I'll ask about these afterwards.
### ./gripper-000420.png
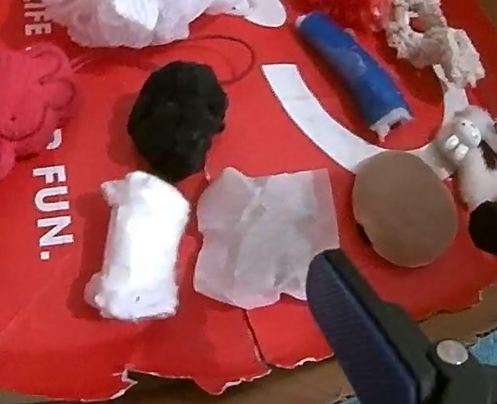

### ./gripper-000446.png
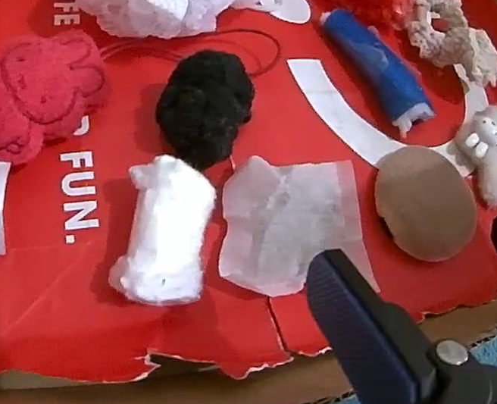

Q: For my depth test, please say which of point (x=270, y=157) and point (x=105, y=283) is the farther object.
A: It's point (x=270, y=157).
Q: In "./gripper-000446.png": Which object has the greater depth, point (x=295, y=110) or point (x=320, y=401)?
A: Point (x=295, y=110).
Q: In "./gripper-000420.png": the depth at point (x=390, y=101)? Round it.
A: Looks like 21 cm.
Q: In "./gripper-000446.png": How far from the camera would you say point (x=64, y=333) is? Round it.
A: Its depth is about 15 cm.
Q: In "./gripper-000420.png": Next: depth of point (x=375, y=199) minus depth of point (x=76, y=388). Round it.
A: It's 7 cm farther away.
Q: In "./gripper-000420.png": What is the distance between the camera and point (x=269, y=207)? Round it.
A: The camera is 17 cm from point (x=269, y=207).
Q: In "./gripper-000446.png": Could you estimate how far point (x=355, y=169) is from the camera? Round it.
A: Point (x=355, y=169) sits about 21 cm away.
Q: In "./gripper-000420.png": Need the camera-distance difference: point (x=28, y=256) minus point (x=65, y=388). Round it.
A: About 3 cm further away.
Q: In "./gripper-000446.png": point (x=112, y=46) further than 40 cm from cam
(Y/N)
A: N
